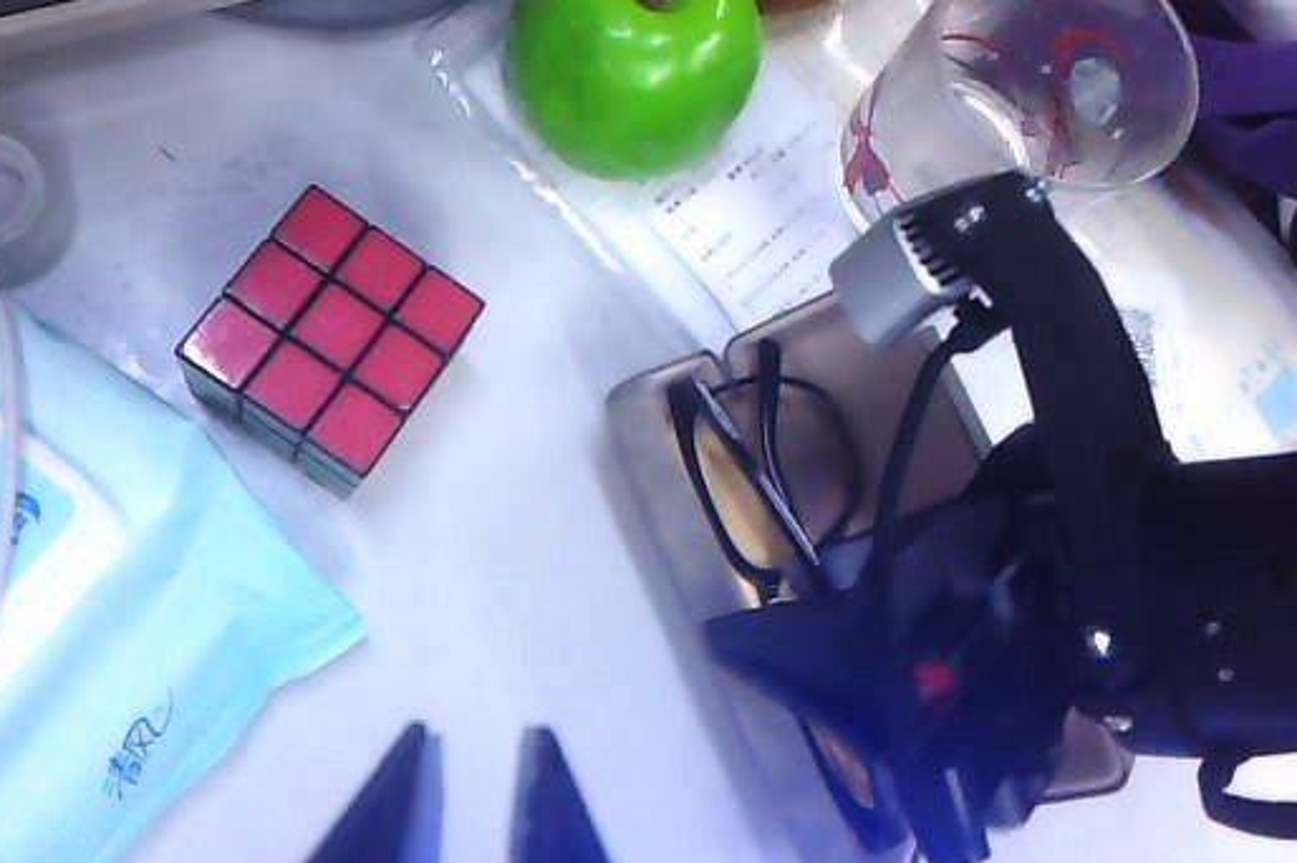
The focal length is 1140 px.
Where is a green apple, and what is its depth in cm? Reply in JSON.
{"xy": [634, 36], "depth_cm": 32.9}
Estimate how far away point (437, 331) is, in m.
0.304
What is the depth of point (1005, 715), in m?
0.218
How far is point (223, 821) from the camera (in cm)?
31.0
